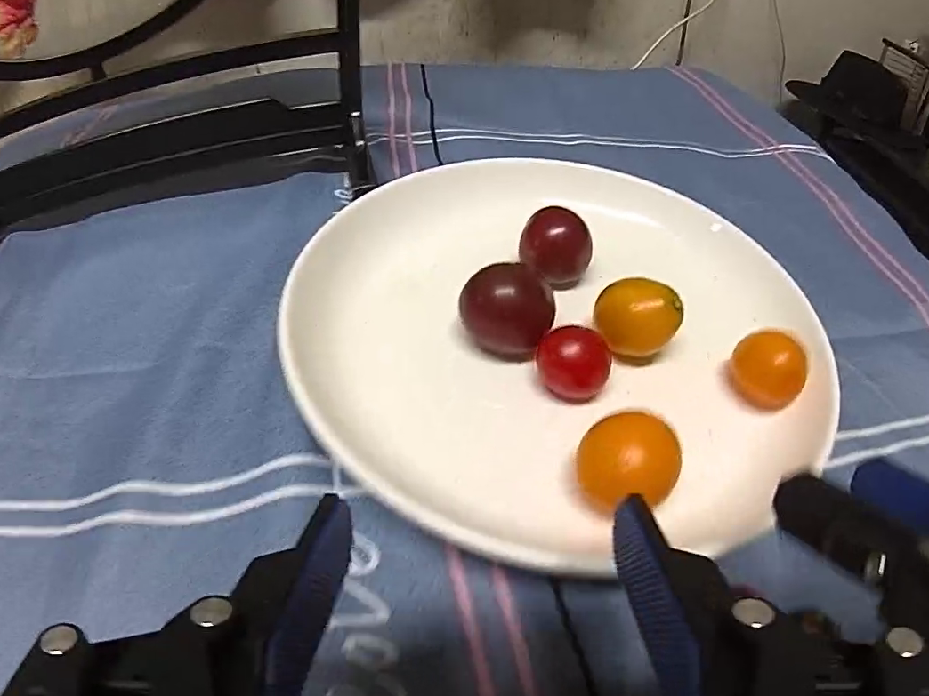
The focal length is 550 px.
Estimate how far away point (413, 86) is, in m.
0.468
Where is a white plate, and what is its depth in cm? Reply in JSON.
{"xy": [446, 433], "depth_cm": 21.6}
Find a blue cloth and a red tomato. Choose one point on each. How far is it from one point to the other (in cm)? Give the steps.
Blue cloth: pixel (95, 445), depth: about 19.9 cm
Red tomato: pixel (575, 361), depth: about 21.4 cm
Offset in the image plane: about 21.3 cm
Depth offset = 21.4 - 19.9 = 1.5 cm
Distance = sqrt(offset in the image plane^2 + depth offset^2) = sqrt(21.3^2 + 1.5^2) = 21.4 cm
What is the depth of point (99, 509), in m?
0.179
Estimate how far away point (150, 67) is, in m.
0.259
